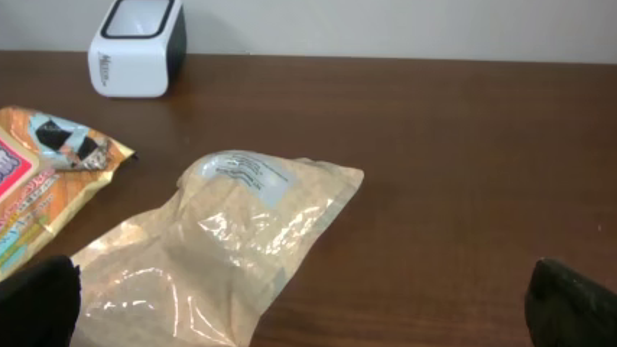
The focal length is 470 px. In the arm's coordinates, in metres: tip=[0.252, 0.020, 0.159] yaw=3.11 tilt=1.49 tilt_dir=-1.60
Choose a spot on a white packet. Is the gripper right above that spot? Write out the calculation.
White packet: at (187, 271)
Going straight down, the gripper lands: below the picture
Gap right in the picture ≈ -0.069 m
Gap up in the picture ≈ 0.121 m
Picture right, in the arm's axes = (cos(yaw), sin(yaw)) = (cos(3.11), sin(3.11)) = (-1.000, 0.032)
Picture up, in the arm's axes = (-sin(yaw), cos(yaw)) = (-0.032, -1.000)
Move = gap right · picture right + gap up · picture up = -0.069 · (-1.000, 0.032) + 0.121 · (-0.032, -1.000) = (0.065, -0.123) m
Goal = tip + move = (0.252, 0.020) + (0.065, -0.123) = (0.317, -0.103) m
Distance to move = √(0.065² + (-0.123)²) = 0.139 m
Lined up (within 0.02 m)? 0.139 ≥ 0.02, so no
